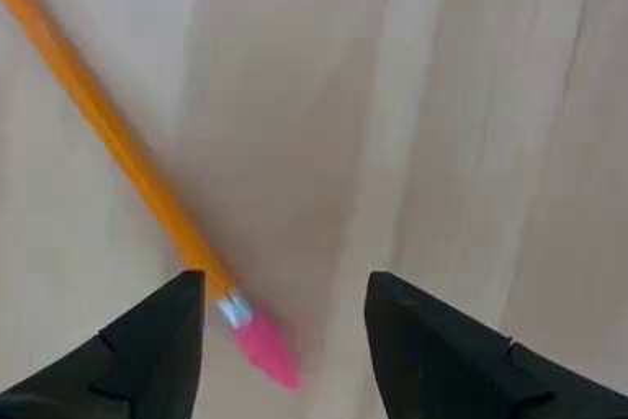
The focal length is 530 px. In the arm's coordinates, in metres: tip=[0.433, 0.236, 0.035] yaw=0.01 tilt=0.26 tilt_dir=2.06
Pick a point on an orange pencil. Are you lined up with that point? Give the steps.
Orange pencil: at (255, 333)
Spot straight below the gripper: (294, 261)
Error right in the image ≈ -0.010 m
Error up in the image ≈ -0.019 m
Image right, in the arm's axes = (cos(yaw), sin(yaw)) = (cos(0.01), sin(0.01)) = (1.000, 0.010)
Image up, in the arm's axes = (-sin(yaw), cos(yaw)) = (-0.010, 1.000)
Move = error right × image right + error up × image up = -0.010 × (1.000, 0.010) + (-0.019) × (-0.010, 1.000) = (-0.010, -0.019) m
New position = tip + move = (0.433, 0.236) + (-0.010, -0.019) = (0.423, 0.217) m
Distance to move = √((-0.010)² + (-0.019)²) = 0.021 m
Lined up (within 0.02 m)? 0.021 ≥ 0.02, so no
